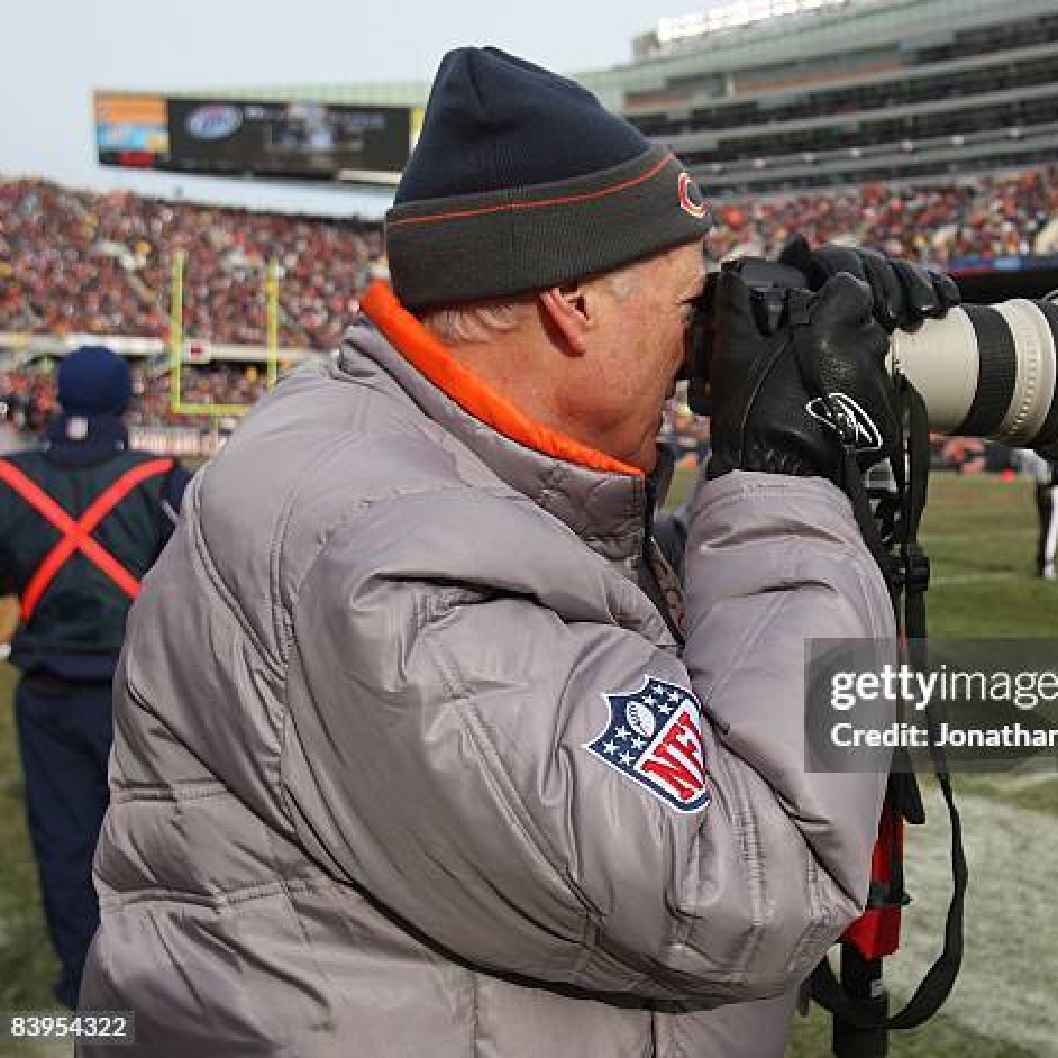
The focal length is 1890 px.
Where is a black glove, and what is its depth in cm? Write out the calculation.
Location: (798, 380)
Endpoints: (735, 272), (843, 484)
Size in the image = √((843 − 735)² + (484 − 272)²) = 238 px
Real size ≈ 17.3 cm
Distance from the camera = focal length × real size ÷ size in the image = 1890 × 17.3 ÷ 238 = 137.4 cm
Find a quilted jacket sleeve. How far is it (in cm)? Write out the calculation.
Location: (571, 740)
Endpoints: (293, 677), (877, 803)
Size in the image = √((877 − 293)² + (803 − 677)²) = 597 px
Real size ≈ 37.1 cm
Distance from the camera = focal length × real size ÷ size in the image = 1890 × 37.1 ÷ 597 = 117.5 cm
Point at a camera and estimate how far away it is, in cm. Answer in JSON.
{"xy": [1056, 371], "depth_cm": 157.4}
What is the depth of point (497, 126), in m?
1.27
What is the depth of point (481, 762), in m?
1.15
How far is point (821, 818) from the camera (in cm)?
120.4
